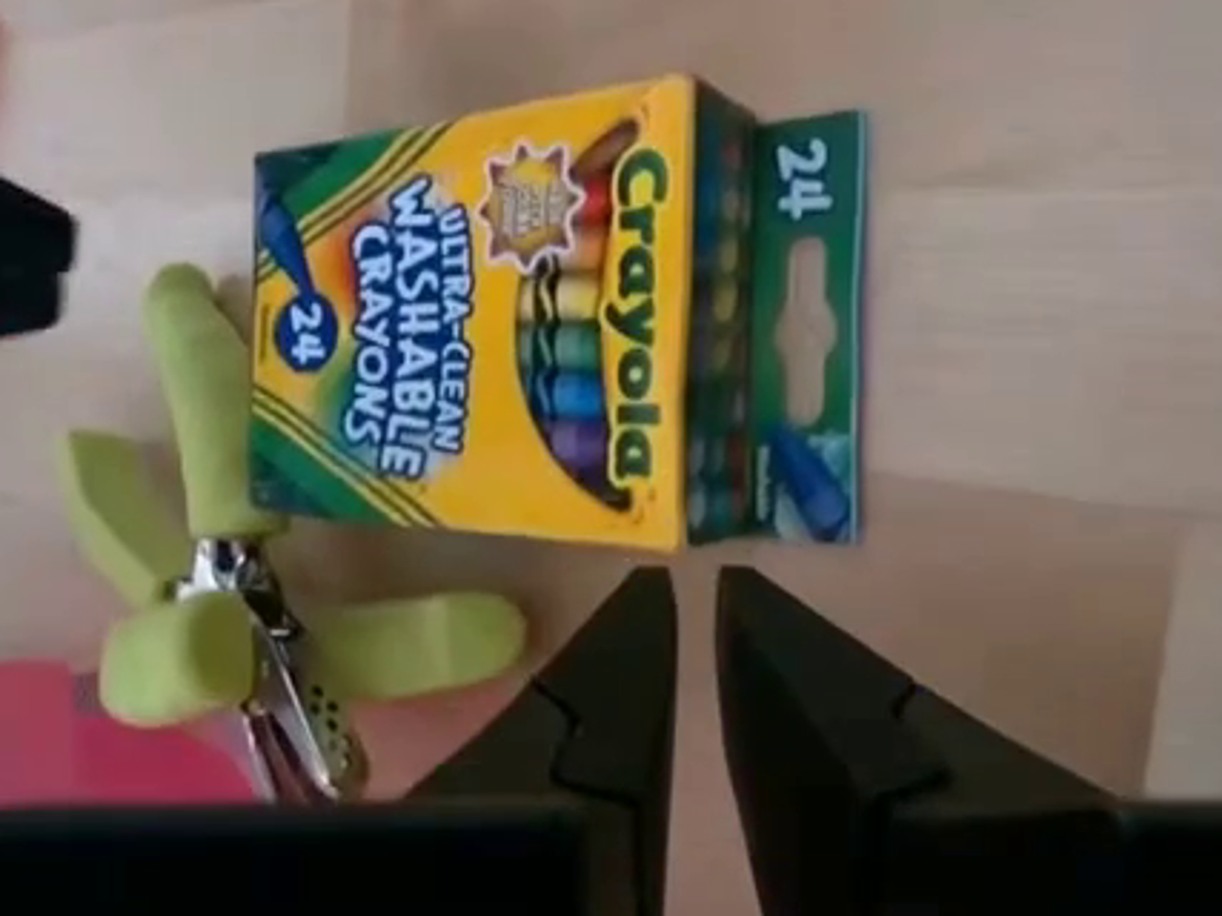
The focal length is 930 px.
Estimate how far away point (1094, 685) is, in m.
0.136
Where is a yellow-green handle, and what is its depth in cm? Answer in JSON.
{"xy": [201, 356], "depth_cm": 21.4}
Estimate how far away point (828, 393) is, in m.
0.154
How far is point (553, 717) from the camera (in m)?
0.069
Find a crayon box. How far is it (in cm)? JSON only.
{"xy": [525, 296], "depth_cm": 15.6}
